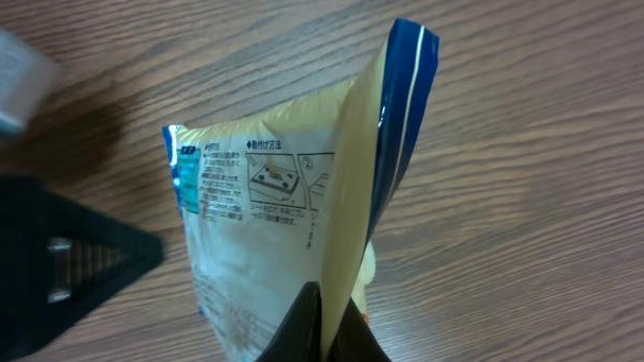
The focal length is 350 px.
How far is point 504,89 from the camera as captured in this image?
0.25 m

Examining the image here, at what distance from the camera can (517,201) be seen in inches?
10.36

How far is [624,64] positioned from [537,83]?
7.1 centimetres

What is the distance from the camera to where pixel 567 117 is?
0.850 feet

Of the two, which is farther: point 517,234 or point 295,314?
point 517,234

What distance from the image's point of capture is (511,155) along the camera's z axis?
0.26 meters

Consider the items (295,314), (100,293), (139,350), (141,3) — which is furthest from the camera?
(139,350)

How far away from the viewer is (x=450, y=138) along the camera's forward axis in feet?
0.84

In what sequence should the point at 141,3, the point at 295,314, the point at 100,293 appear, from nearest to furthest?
the point at 295,314, the point at 100,293, the point at 141,3

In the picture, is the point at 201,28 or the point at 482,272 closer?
the point at 201,28

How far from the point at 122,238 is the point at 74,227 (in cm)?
2.6

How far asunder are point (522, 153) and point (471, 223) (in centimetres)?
6.6

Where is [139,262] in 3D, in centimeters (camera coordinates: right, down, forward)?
(-9.7, 4.3, 18.3)

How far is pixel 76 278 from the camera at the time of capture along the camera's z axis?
0.15 metres

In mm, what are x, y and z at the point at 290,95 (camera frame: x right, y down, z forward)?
(-22, -61, 245)

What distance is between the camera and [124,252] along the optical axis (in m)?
0.18

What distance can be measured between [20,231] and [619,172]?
37.4 centimetres

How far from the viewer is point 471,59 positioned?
250 millimetres

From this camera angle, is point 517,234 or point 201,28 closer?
point 201,28

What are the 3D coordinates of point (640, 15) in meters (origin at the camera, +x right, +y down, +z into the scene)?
(0.240, -0.125, 0.255)

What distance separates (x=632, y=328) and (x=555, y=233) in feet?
0.35

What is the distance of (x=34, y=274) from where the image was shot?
0.437 ft

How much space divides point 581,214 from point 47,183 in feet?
1.31
